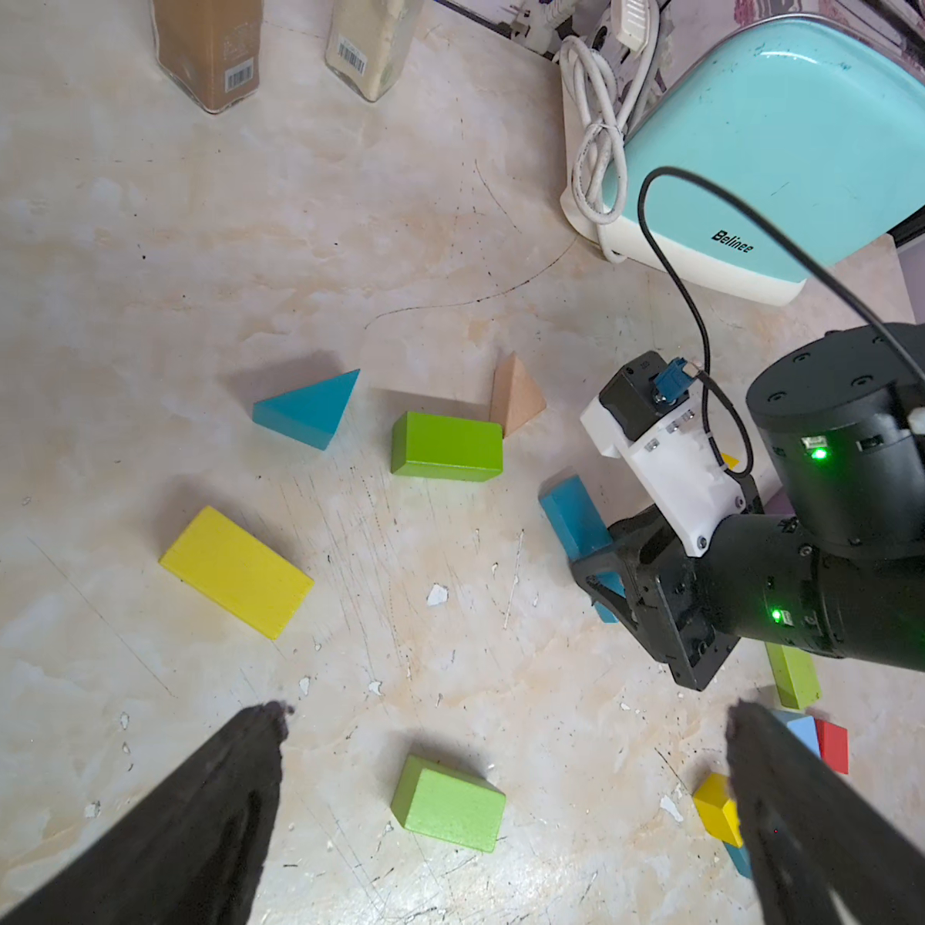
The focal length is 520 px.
1. If the robot picked up the green bar at x=795, y=676 and set it down at the yellow block at x=214, y=556, would the object move farther from the camera or closer to the camera?
Closer.
2. State whether the green bar at x=795, y=676 lies to the right or left of the green block at x=445, y=804 as seen in the image.
Right.
3. Tell me the move, in the camera's own directions (left/right, up/down, forward/back), that brings the green block at x=445, y=804 to where the yellow block at x=214, y=556 is. Measure in mm. Roughly is fine.
100 mm left / 116 mm up / 21 mm back.
